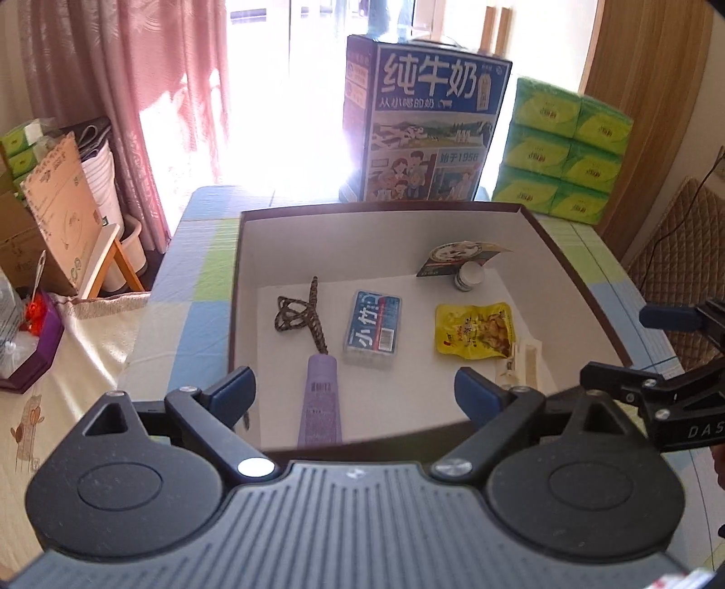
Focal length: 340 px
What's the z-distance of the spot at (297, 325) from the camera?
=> around 371 mm
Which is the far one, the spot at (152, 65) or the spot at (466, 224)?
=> the spot at (152, 65)
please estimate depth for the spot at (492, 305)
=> around 393 mm
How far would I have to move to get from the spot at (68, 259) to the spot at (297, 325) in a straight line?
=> around 892 mm
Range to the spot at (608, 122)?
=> around 428 mm
